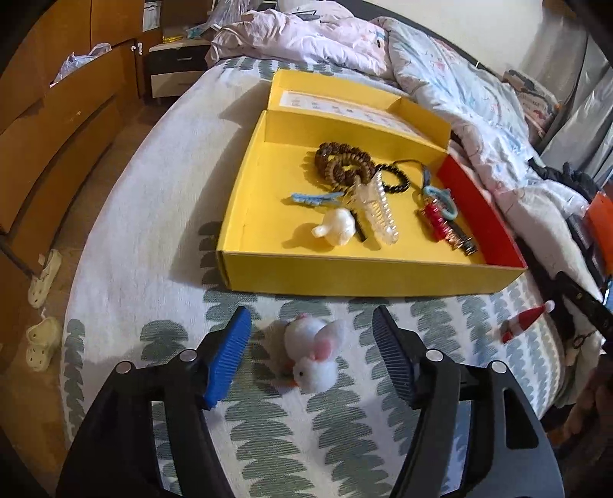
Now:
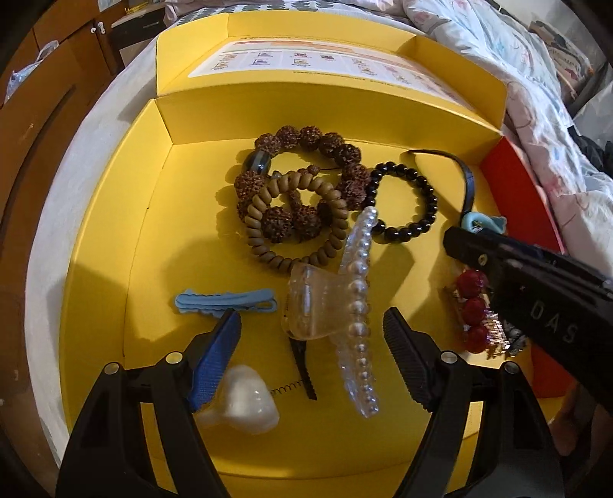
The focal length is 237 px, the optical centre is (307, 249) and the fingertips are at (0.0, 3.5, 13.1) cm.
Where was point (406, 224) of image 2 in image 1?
[394, 188]
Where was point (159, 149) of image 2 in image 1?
[261, 141]
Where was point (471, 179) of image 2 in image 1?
[428, 174]
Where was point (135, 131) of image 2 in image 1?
[261, 125]
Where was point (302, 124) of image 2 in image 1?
[341, 142]
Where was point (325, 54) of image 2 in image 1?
[348, 108]
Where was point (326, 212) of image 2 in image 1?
[359, 174]
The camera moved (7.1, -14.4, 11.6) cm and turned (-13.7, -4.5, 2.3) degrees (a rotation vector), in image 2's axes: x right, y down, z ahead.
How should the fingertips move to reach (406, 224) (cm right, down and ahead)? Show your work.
Match in image 1: (394, 188)
Lens distortion: too large to triangulate
Depth by eye ≈ 15.5 cm
Right of the camera ≈ 6.9 cm
Down from the camera ≈ -1.8 cm
From the fingertips = (right, down, depth) - fingertips = (6.9, -1.8, 15.5) - (0.0, 3.5, 13.1) = (6.9, -5.3, 2.4) cm
Between the fingers? no
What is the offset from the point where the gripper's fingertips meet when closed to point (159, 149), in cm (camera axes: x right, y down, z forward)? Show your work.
Match in image 1: (261, 141)
Lens distortion: too large to triangulate
Depth by eye ≈ 15.4 cm
Right of the camera ≈ -12.2 cm
Down from the camera ≈ -8.2 cm
From the fingertips = (right, down, depth) - fingertips = (-12.2, -8.2, 15.4) - (0.0, 3.5, 13.1) = (-12.2, -11.7, 2.3) cm
Between the fingers? no
